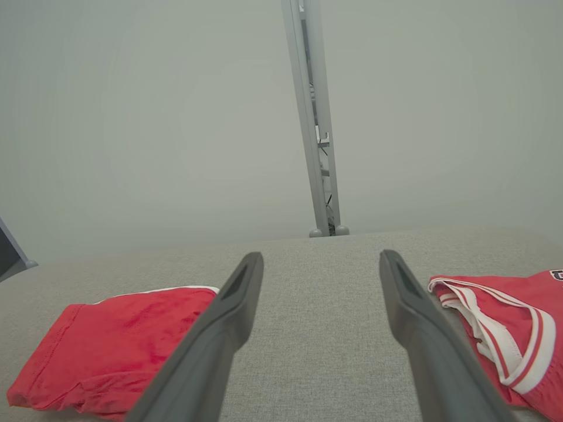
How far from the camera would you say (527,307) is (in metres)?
0.24

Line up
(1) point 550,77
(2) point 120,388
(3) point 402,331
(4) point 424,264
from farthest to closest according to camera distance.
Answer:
(1) point 550,77, (4) point 424,264, (2) point 120,388, (3) point 402,331

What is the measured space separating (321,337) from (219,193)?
548 millimetres

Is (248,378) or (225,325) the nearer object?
(225,325)

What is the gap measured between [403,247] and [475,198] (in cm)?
40.3

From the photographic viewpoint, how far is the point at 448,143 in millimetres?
646

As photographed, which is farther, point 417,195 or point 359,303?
point 417,195

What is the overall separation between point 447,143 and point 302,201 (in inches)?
15.26

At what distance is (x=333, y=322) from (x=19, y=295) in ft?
2.00

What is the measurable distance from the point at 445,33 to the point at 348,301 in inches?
22.95

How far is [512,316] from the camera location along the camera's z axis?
0.786 feet

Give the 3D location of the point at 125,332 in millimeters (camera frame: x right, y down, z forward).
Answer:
(-171, 134, 337)

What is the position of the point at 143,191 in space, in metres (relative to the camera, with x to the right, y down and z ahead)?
(-0.362, -0.050, 0.808)

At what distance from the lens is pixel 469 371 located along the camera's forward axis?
5.4 cm

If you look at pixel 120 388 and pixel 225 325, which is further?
pixel 120 388

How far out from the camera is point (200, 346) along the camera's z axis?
7.5 cm

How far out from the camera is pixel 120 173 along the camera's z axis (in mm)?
791

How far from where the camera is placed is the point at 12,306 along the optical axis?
1.771ft

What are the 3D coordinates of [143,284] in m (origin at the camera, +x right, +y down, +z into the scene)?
(-0.224, 0.121, 0.501)

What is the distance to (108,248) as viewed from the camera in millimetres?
914

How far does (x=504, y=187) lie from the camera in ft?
2.17

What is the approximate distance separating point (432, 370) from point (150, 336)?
1.095ft

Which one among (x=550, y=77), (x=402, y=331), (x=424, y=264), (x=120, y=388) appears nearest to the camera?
(x=402, y=331)
